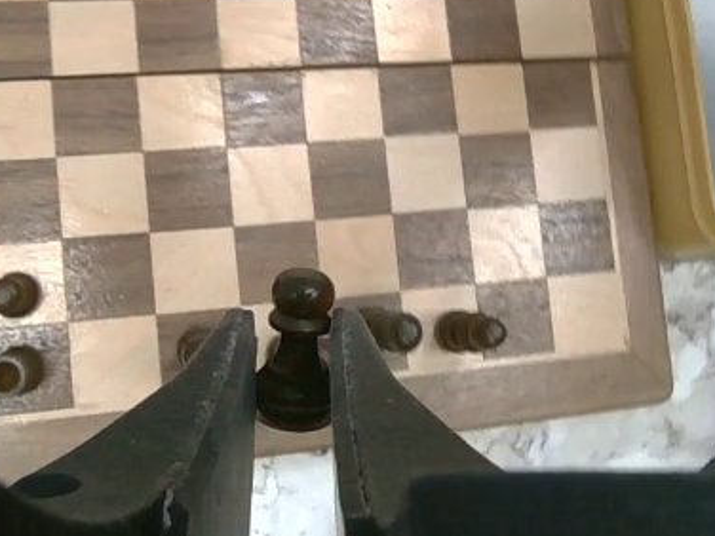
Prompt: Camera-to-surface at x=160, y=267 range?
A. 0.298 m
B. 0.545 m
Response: A

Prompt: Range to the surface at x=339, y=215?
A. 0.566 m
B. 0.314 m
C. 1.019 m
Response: B

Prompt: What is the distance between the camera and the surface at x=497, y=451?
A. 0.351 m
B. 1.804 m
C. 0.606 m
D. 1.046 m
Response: A

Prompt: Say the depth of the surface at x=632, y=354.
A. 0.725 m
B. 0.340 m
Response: B

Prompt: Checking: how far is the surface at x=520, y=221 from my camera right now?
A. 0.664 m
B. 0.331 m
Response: B

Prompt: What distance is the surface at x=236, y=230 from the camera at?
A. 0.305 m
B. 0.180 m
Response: A

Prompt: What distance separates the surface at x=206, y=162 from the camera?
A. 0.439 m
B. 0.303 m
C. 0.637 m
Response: B

